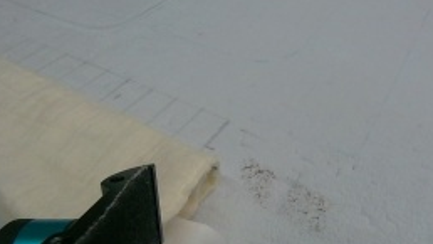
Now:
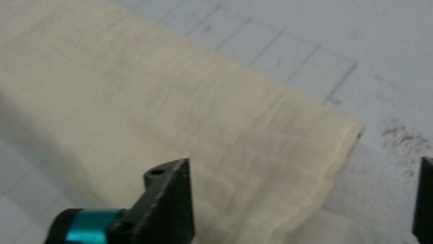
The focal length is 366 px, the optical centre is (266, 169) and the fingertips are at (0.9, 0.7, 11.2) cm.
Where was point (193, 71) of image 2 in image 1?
[97, 125]
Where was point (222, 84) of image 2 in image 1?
[118, 135]
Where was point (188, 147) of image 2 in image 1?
[88, 177]
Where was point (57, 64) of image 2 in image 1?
out of view
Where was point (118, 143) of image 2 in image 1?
[32, 178]
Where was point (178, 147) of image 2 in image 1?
[80, 177]
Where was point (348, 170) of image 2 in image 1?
[214, 195]
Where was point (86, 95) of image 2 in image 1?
[9, 144]
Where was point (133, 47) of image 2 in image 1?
[51, 109]
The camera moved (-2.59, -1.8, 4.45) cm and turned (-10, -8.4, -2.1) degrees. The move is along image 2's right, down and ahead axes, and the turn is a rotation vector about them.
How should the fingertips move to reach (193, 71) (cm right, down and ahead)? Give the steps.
Match in image 1: (97, 125)
Lens distortion: small
Without the rotation = (97, 125) rotated by (10, 8.4, 2.1) degrees = (156, 57)
Parallax in x = 156 - 193 = -37 px
Pixels from centre = 156 - 266 = -110 px
Depth = (focal length · move right - pixels from centre · move ahead) / parallax = (366 · (-2.59) - (-110) · 4.45) / (-37) = (-947.94 - (-489.5)) / (-37) = -458.44 / (-37) = 12.4 cm
Right of the camera = (x - centre x) · depth / focal length = (193 - 266) · 12.4 / 366 = -2.5 cm
Down from the camera = (y - centre y) · depth / focal length = (71 - 169) · 12.4 / 366 = -3.3 cm
From the fingertips = (right, down, depth) - fingertips = (-2.5, -3.3, 12.4) - (0.9, 0.7, 11.2) = (-3.4, -4.0, 1.2) cm
Between the fingers? no
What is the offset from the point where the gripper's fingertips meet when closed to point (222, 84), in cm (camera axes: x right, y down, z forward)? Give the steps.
Match in image 1: (118, 135)
Lens distortion: small
Without the rotation = (118, 135) rotated by (10, 8.4, 2.1) degrees = (176, 67)
Parallax in x = 176 - 222 = -46 px
Pixels from centre = 176 - 266 = -90 px
Depth = (focal length · move right - pixels from centre · move ahead) / parallax = (366 · (-2.59) - (-90) · 4.45) / (-46) = (-947.94 - (-400.5)) / (-46) = -547.44 / (-46) = 11.9 cm
Right of the camera = (x - centre x) · depth / focal length = (222 - 266) · 11.9 / 366 = -1.4 cm
Down from the camera = (y - centre y) · depth / focal length = (84 - 169) · 11.9 / 366 = -2.8 cm
From the fingertips = (right, down, depth) - fingertips = (-1.4, -2.8, 11.9) - (0.9, 0.7, 11.2) = (-2.3, -3.5, 0.7) cm
Between the fingers? no
